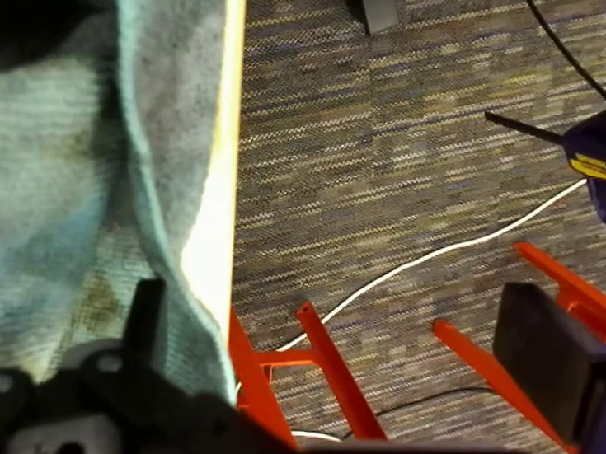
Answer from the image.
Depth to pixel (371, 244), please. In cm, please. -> 146.8 centimeters.
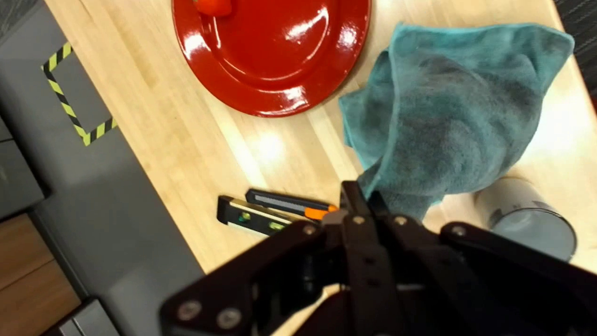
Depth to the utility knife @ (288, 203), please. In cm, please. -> 51.1 centimeters.
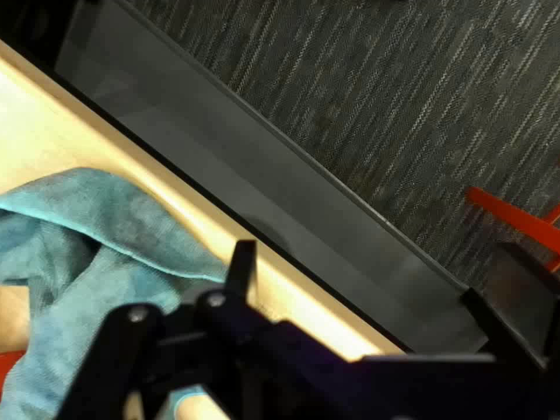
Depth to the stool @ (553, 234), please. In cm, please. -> 84.4 centimeters.
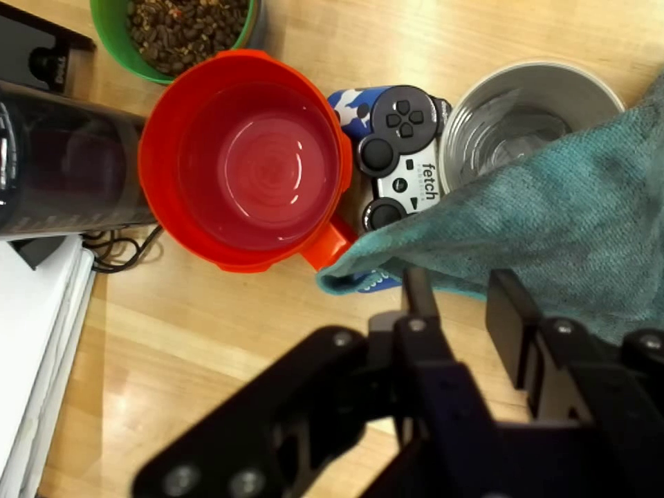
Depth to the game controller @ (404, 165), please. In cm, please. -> 34.4 centimeters.
